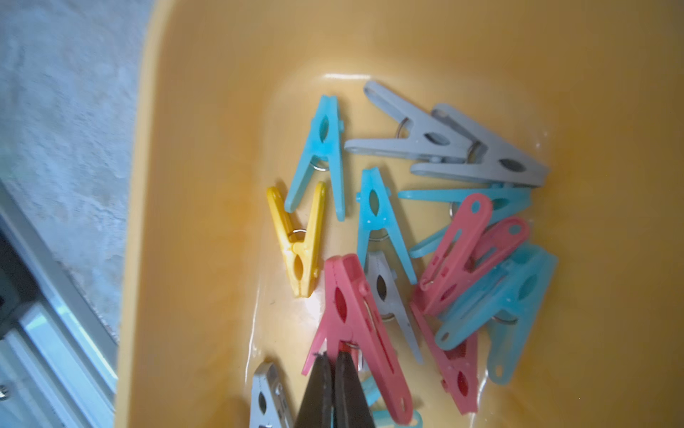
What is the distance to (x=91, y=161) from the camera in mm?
152

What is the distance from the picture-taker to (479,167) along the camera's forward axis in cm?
10.4

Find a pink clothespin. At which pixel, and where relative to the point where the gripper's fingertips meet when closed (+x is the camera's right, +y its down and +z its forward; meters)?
(355, 323), offset (0.008, -0.018, -0.009)

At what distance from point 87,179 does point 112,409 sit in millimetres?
144

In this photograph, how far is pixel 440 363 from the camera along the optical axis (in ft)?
0.374

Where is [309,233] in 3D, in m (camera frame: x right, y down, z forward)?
(-0.011, 0.004, 0.117)

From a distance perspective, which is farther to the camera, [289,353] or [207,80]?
[289,353]

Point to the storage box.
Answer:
(204, 185)

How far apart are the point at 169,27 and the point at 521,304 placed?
14.9 centimetres

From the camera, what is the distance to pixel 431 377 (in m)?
0.124

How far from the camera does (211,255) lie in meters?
0.107

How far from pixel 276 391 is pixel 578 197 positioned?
0.164 m

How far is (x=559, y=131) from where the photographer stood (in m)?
0.102

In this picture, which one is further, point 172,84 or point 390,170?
point 390,170

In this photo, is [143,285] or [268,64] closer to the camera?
[143,285]

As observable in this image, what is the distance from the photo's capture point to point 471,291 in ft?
0.351

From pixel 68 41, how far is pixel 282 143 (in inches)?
6.05

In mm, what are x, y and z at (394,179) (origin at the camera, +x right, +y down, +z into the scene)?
(31, -21, 119)

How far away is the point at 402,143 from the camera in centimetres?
10.8
